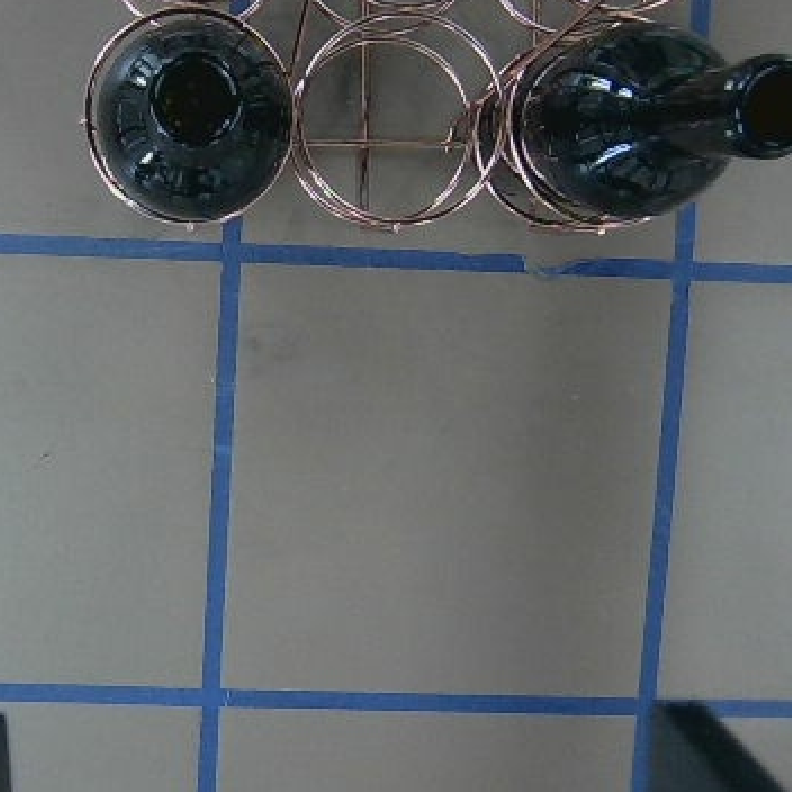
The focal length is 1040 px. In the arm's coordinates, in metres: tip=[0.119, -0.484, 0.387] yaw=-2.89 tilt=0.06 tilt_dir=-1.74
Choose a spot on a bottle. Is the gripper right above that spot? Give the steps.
Bottle: at (631, 115)
Going straight down, the gripper lands at: (250, 431)
Offset right in the picture: about 0.127 m
Offset up in the picture: about 0.128 m
Picture right, in the arm's axes = (cos(yaw), sin(yaw)) = (cos(-2.89), sin(-2.89)) = (-0.969, -0.249)
Picture up, in the arm's axes = (-sin(yaw), cos(yaw)) = (0.249, -0.969)
Move = offset right * picture right + offset up * picture up = 0.127 * (-0.969, -0.249) + 0.128 * (0.249, -0.969) = (-0.091, -0.156) m
Goal = tip + move = (0.119, -0.484) + (-0.091, -0.156) = (0.028, -0.640) m
Distance to move = sqrt((-0.091)^2 + (-0.156)^2) = 0.181 m
Lined up (within 0.02 m)? 0.181 >= 0.02, so no
